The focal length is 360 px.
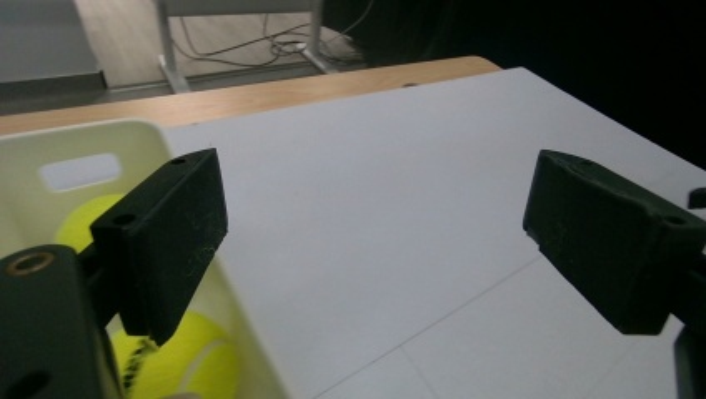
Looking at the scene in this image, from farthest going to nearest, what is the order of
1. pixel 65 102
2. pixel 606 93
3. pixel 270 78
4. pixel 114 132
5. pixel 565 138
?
pixel 270 78, pixel 65 102, pixel 606 93, pixel 565 138, pixel 114 132

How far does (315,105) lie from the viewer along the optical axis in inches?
17.92

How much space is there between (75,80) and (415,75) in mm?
1519

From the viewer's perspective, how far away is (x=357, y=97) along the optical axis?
492 millimetres

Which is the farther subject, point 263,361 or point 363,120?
point 363,120

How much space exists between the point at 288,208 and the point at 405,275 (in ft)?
0.382

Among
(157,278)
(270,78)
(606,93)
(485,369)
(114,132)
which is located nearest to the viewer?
(157,278)

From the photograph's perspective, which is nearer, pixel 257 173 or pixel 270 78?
pixel 257 173

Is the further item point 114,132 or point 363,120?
point 363,120

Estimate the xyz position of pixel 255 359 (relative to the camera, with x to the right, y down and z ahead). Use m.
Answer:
(-0.038, 0.065, 0.144)

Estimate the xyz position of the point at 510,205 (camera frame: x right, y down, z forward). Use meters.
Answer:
(0.167, 0.007, 0.377)

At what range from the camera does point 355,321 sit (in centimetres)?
25.5

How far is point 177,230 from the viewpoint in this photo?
0.075 meters

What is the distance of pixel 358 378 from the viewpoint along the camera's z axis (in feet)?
0.747

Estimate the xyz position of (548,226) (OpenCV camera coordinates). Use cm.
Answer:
(4.9, 0.7, 8.9)

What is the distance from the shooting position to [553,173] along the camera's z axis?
0.285 feet

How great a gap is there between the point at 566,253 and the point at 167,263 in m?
0.088

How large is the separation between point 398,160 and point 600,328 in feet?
0.779

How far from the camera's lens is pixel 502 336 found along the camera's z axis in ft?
0.867

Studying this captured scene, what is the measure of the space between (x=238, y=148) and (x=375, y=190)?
146mm

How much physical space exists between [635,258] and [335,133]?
36.9 cm

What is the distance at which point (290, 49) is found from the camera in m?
2.167

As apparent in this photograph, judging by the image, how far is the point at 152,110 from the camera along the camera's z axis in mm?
426
